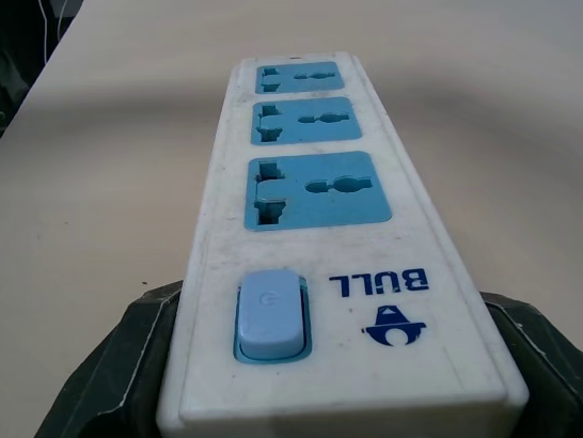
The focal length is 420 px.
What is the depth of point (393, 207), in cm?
9.2
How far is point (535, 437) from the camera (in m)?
0.062
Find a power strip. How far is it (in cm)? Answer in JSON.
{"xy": [337, 341], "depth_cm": 6.6}
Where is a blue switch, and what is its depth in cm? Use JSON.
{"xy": [270, 331], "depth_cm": 6.5}
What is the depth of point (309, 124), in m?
0.128
